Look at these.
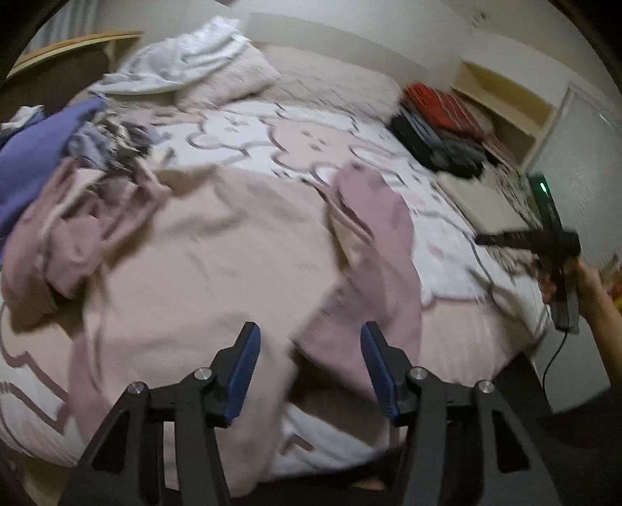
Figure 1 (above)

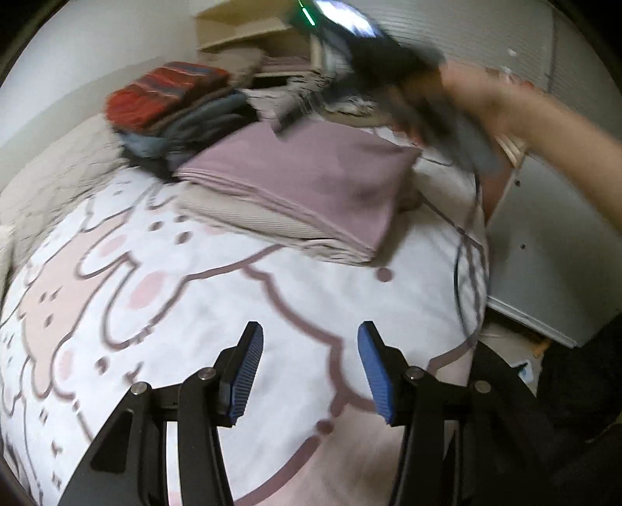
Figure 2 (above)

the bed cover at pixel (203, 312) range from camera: 22 centimetres
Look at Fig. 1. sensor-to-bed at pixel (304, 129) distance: 55 centimetres
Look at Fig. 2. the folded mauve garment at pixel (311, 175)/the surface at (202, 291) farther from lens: the folded mauve garment at pixel (311, 175)
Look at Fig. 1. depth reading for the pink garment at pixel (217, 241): 24 centimetres
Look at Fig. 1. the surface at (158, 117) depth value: 45 centimetres
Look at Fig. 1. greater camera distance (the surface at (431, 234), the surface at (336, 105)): the surface at (336, 105)
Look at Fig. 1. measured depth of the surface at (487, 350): 23 centimetres
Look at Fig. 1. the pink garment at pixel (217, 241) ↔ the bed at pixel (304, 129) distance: 46 centimetres
